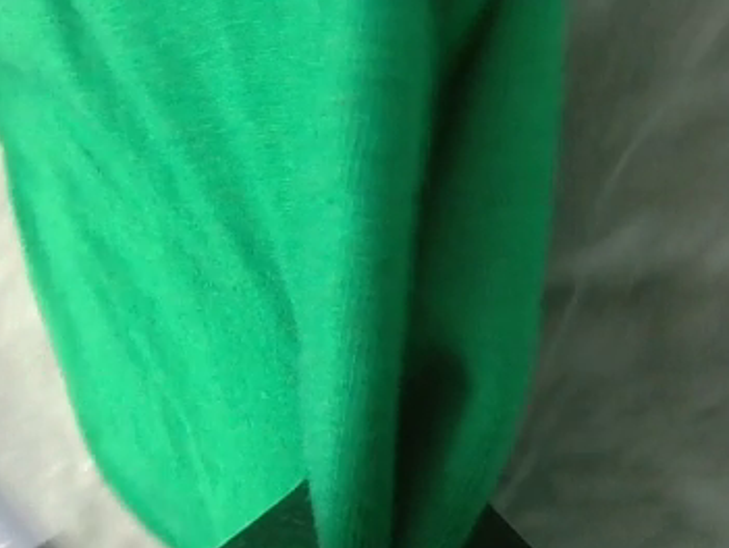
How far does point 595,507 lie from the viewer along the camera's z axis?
14.4 centimetres

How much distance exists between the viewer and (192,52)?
162 millimetres

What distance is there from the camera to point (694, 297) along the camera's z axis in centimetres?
11.3

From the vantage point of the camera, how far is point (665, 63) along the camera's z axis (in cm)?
10.4

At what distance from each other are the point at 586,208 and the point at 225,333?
9.6 cm

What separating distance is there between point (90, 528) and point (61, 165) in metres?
0.28

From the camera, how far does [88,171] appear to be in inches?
8.57

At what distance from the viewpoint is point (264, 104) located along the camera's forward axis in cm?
14.8

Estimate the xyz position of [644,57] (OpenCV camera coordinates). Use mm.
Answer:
(37, -28, 106)

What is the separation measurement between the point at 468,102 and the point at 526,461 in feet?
0.25

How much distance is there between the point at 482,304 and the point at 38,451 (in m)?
0.43

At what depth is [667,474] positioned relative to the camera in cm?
12.8

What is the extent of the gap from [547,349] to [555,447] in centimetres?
2.1

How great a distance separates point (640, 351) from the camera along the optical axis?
0.12 meters

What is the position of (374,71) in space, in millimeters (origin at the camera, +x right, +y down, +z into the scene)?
(1, -25, 103)

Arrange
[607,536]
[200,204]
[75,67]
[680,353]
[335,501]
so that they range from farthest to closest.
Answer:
[75,67]
[200,204]
[607,536]
[680,353]
[335,501]

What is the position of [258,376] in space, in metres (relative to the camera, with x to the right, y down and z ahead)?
(-0.023, 0.023, 0.183)

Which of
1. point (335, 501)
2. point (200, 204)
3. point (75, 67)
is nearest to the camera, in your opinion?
point (335, 501)

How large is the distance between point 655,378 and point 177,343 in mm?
125

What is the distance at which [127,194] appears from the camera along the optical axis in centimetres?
20.4

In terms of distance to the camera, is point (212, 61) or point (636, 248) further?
point (212, 61)

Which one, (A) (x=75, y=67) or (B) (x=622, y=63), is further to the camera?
(A) (x=75, y=67)

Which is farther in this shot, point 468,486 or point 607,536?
point 607,536
